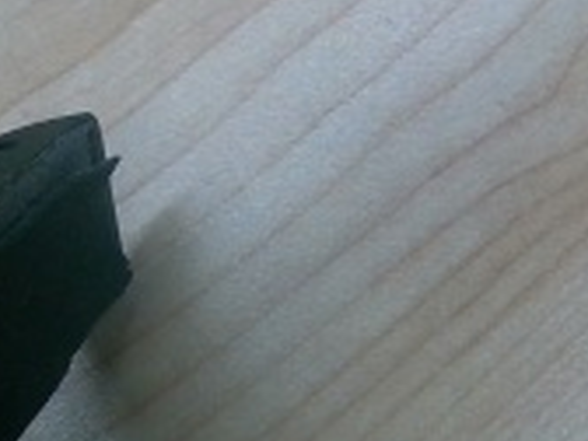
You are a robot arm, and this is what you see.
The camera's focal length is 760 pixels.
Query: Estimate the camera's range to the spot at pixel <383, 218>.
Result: 9.9 centimetres, roughly.
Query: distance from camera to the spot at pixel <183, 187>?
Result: It's about 10.5 centimetres away.
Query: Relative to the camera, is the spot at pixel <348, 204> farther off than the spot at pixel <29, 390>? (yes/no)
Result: Yes.
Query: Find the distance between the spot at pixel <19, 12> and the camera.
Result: The depth is 11.8 centimetres.
